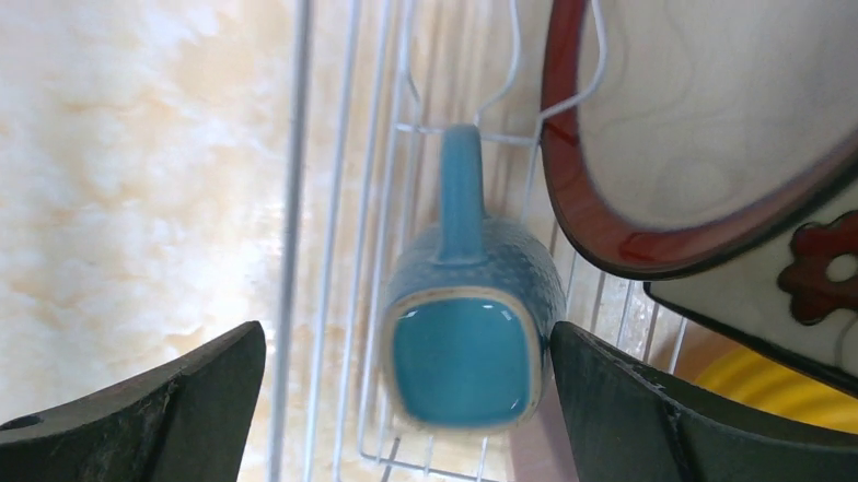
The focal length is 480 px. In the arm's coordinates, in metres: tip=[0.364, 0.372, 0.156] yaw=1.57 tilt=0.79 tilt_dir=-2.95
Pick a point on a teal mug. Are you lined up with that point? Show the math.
Teal mug: pixel (473, 294)
Spot straight below the gripper: (407, 330)
Error right in the image: about 0.020 m
Error up in the image: about 0.013 m
Image right, in the arm's axes = (cos(yaw), sin(yaw)) = (cos(1.57), sin(1.57)) = (0.001, 1.000)
Image up, in the arm's axes = (-sin(yaw), cos(yaw)) = (-1.000, 0.001)
Move = error right * image right + error up * image up = 0.020 * (0.001, 1.000) + 0.013 * (-1.000, 0.001) = (-0.013, 0.020) m
New position = tip + move = (0.364, 0.372) + (-0.013, 0.020) = (0.351, 0.392) m
Distance to move = sqrt((-0.013)^2 + 0.020^2) = 0.024 m
Lined up (within 0.02 m)? 0.024 >= 0.02, so no
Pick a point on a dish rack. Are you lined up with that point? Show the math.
Dish rack: pixel (612, 308)
Spot straight below the gripper: (407, 330)
Error right in the image: about 0.090 m
Error up in the image: about -0.015 m, after correcting for the viewing angle (in raw pixels, the point is above the landing spot)
Image right, in the arm's axes = (cos(yaw), sin(yaw)) = (cos(1.57), sin(1.57)) = (0.001, 1.000)
Image up, in the arm's axes = (-sin(yaw), cos(yaw)) = (-1.000, 0.001)
Move = error right * image right + error up * image up = 0.090 * (0.001, 1.000) + (-0.015) * (-1.000, 0.001) = (0.015, 0.090) m
New position = tip + move = (0.364, 0.372) + (0.015, 0.090) = (0.379, 0.462) m
Distance to move = sqrt(0.015^2 + 0.090^2) = 0.091 m
Lined up (within 0.02 m)? 0.091 >= 0.02, so no
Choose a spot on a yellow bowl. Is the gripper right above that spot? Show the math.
Yellow bowl: pixel (746, 377)
Spot straight below the gripper: (407, 330)
Error right in the image: about 0.145 m
Error up in the image: about -0.039 m
Image right, in the arm's axes = (cos(yaw), sin(yaw)) = (cos(1.57), sin(1.57)) = (0.001, 1.000)
Image up, in the arm's axes = (-sin(yaw), cos(yaw)) = (-1.000, 0.001)
Move = error right * image right + error up * image up = 0.145 * (0.001, 1.000) + (-0.039) * (-1.000, 0.001) = (0.039, 0.145) m
New position = tip + move = (0.364, 0.372) + (0.039, 0.145) = (0.403, 0.517) m
Distance to move = sqrt(0.039^2 + 0.145^2) = 0.150 m
Lined up (within 0.02 m)? 0.150 >= 0.02, so no
